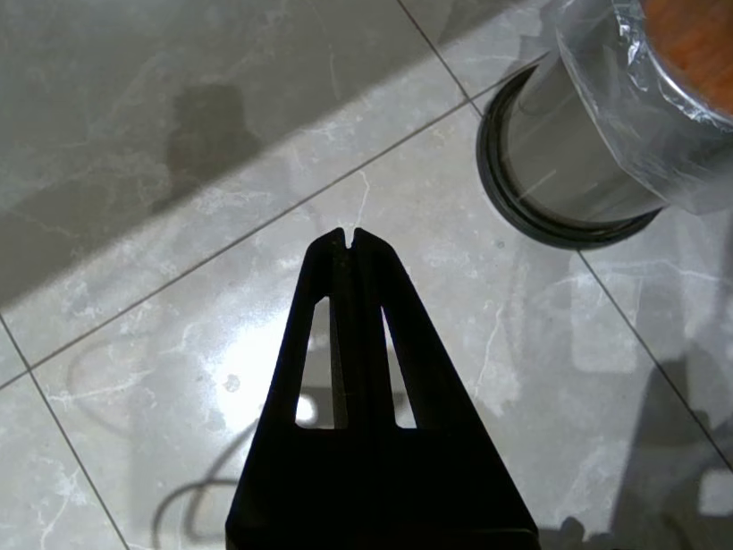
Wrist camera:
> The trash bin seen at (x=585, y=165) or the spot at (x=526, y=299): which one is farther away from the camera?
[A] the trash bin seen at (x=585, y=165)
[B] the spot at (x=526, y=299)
B
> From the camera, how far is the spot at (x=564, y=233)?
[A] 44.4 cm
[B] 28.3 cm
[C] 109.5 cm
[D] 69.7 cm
D
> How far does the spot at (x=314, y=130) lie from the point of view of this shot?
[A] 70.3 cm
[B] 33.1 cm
A
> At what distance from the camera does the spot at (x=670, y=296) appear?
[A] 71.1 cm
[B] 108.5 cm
A
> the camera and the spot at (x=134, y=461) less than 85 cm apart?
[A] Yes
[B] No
A
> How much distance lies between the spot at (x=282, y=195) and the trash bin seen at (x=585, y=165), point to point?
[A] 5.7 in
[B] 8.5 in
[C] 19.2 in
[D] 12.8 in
D
